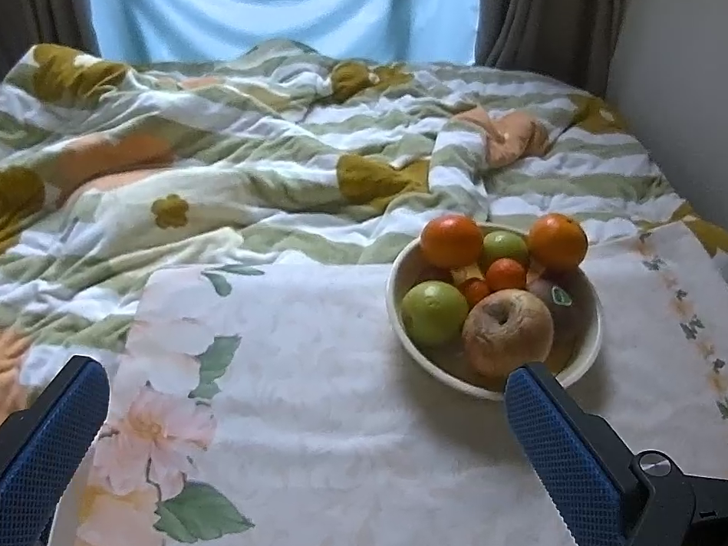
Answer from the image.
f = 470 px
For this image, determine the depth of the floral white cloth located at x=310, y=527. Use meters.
Looks like 0.274 m.
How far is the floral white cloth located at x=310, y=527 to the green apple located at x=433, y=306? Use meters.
I'd say 0.190 m.
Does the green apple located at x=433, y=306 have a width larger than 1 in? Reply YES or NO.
YES.
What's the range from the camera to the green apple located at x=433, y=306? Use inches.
The green apple located at x=433, y=306 sits about 14.0 in away.
